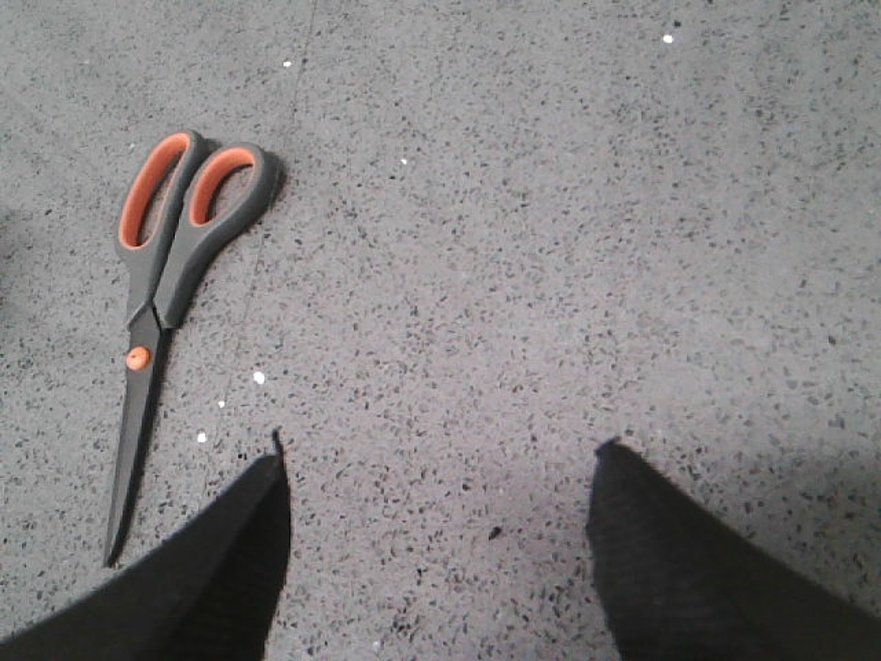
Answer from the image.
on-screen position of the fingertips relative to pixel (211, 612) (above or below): above
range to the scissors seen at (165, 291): 12 inches
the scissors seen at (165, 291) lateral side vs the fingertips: left
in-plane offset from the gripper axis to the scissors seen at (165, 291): 5 inches to the left / 1 inch down
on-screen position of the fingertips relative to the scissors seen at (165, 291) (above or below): below
